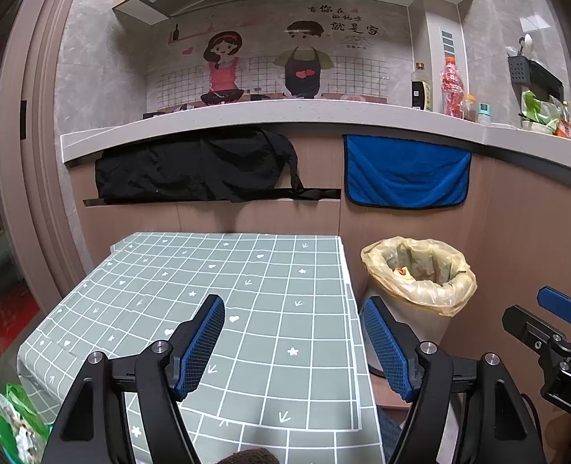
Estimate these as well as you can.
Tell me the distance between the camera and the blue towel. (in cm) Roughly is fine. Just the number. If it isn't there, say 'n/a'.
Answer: 52
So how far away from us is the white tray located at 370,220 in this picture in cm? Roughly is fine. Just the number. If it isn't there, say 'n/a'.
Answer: n/a
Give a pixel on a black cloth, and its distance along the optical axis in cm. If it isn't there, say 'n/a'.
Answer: 198,164, 55 centimetres
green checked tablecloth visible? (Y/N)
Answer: Y
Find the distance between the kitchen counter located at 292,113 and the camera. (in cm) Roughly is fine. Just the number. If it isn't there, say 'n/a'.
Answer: 48
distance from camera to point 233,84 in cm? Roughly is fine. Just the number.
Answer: 97
